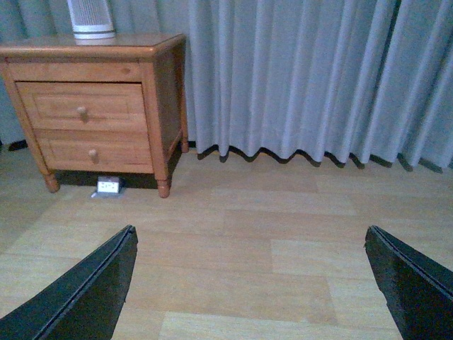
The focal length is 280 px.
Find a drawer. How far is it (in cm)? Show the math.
Location: (107, 106)
Endpoints: (24, 104), (143, 107)
Size in pixels = √((143 - 24)² + (107 - 104)²) = 119 px
Real size ≈ 36.4 cm
Depth = focal length × real size / size in pixels = 280 × 36.4 / 119 = 85.6 cm
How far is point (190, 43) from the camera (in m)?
0.994
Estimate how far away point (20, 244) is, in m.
0.822
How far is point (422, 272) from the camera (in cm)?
7.5
